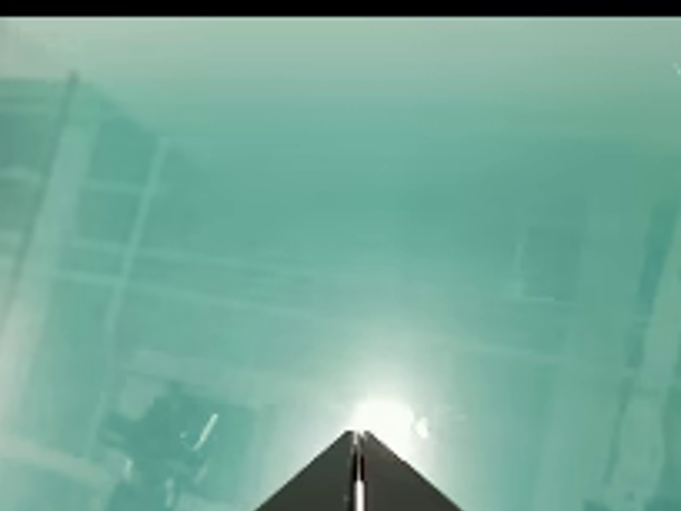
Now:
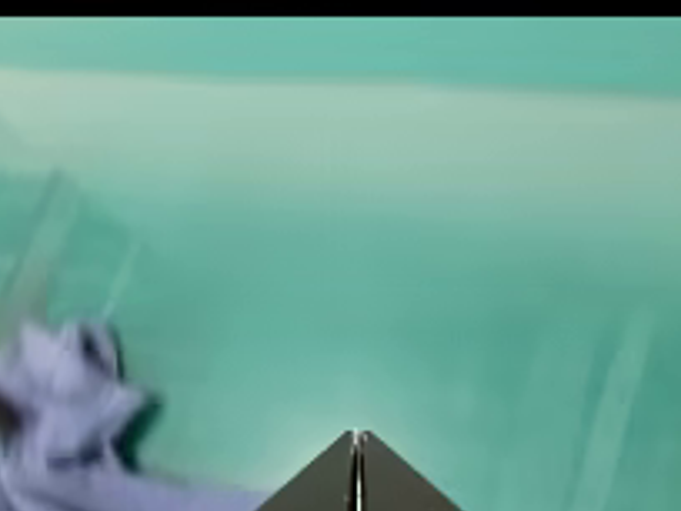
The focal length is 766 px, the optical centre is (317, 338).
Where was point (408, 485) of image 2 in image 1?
on the gripper
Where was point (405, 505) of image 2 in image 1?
on the gripper
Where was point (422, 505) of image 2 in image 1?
on the gripper
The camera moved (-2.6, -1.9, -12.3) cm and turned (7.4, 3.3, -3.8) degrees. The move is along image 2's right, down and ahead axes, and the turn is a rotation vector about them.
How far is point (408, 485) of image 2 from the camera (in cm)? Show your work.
Match in image 1: it moves with the camera, so can't triangulate
Depth ≈ 13.5 cm
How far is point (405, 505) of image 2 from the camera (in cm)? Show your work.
Match in image 1: it moves with the camera, so can't triangulate
Depth ≈ 12.6 cm
